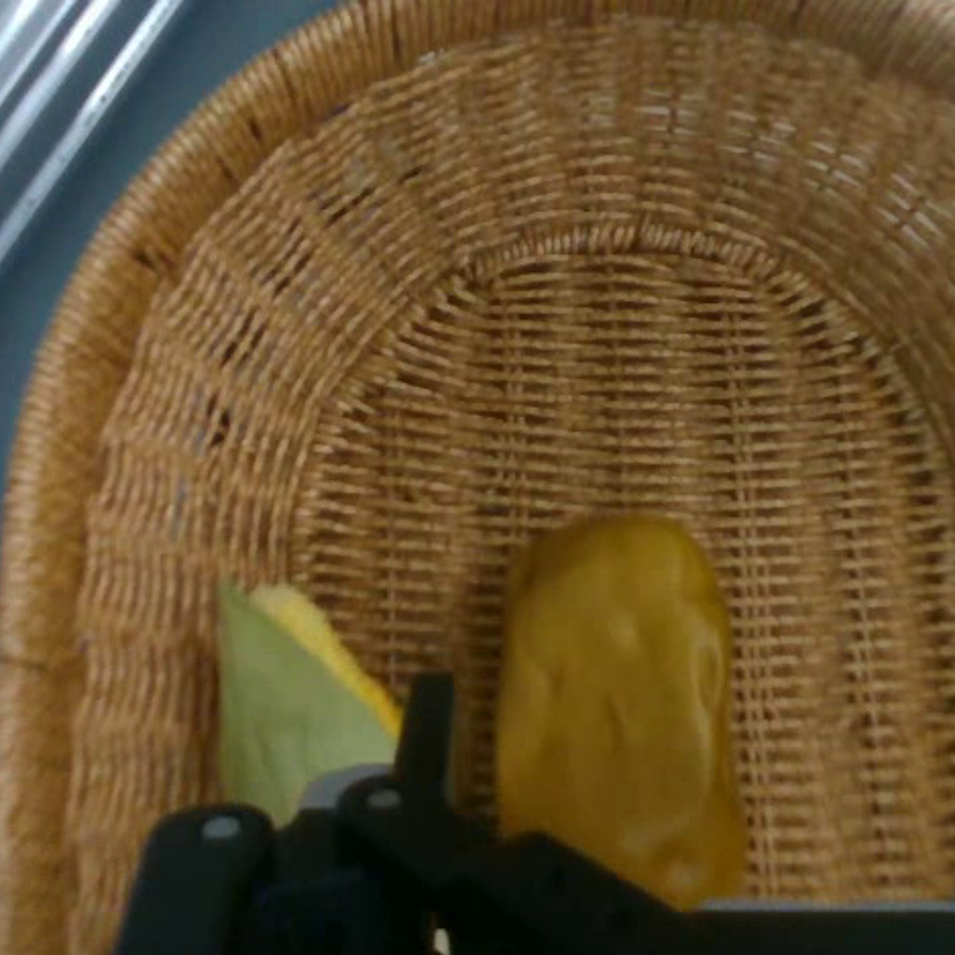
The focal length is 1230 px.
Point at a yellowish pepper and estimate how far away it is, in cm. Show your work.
Position in the image: (611, 717)
Edge pixels: (499, 722), (727, 707)
Apparent span = sqrt((727 - 499)^2 + (722 - 707)^2) = 228 px
Actual span: about 4.9 cm
Distance = focal length * actual span / apparent span = 1230 * 4.9 / 228 = 26.4 cm
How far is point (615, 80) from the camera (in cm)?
31.8
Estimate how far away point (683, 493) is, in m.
0.32
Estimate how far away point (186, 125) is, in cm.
28.3
